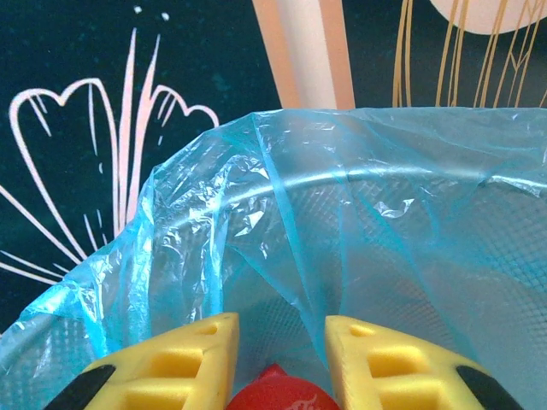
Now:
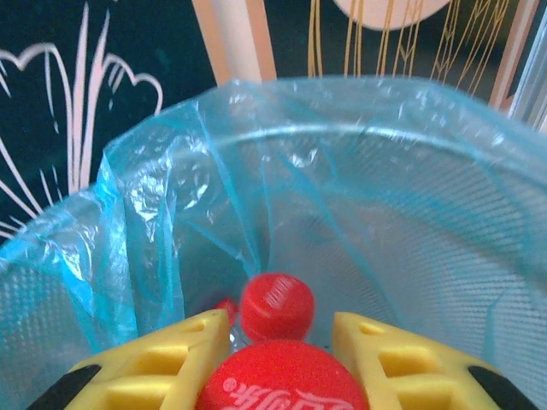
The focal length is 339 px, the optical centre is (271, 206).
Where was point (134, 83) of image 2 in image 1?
[187, 114]
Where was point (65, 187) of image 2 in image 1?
[110, 231]
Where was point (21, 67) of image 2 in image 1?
[62, 102]
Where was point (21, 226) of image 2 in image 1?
[66, 274]
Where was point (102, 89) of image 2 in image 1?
[151, 123]
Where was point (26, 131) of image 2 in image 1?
[69, 173]
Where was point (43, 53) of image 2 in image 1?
[86, 85]
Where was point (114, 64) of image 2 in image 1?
[165, 94]
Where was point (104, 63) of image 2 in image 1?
[153, 94]
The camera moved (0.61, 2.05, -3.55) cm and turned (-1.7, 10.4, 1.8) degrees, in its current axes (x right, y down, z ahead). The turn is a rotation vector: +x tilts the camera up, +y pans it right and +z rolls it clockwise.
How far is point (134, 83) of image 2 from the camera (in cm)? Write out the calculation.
In image 1: (187, 114)
Lens distortion: small
Corrected for the turn = (187, 114) rotated by (1.7, -10.4, -1.8) degrees = (113, 100)
Parallax in x = 113 − 134 = -21 px
Pixels from centre = 113 − 271 = -158 px
Depth = (focal length × move right − pixels from centre × move ahead) / parallax = (339 × 0.61 − (-158) × (-3.55)) / (-21) = (206.79 − 560.9) / (-21) = -354.11 / (-21) = 16.9 cm
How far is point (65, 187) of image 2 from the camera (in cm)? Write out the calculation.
In image 1: (110, 231)
Lens distortion: small
Corrected for the turn = (110, 231) rotated by (1.7, -10.4, -1.8) degrees = (28, 230)
Parallax in y = 230 − 187 = 43 px
Pixels from centre = 230 − 206 = 24 px
Depth = (focal length × move down − pixels from centre × move ahead) / parallax = (339 × 2.05 − 24 × (-3.55)) / 43 = (694.95 − (-85.2)) / 43 = 780.15 / 43 = 18.1 cm
